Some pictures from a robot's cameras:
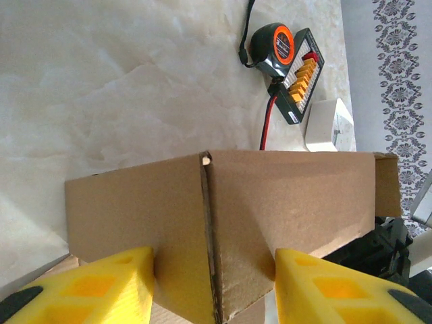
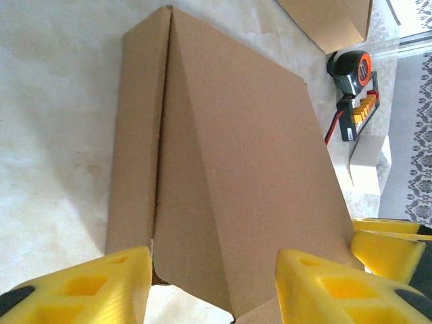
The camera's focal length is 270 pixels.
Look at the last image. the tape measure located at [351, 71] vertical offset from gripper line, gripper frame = Up by 1 in
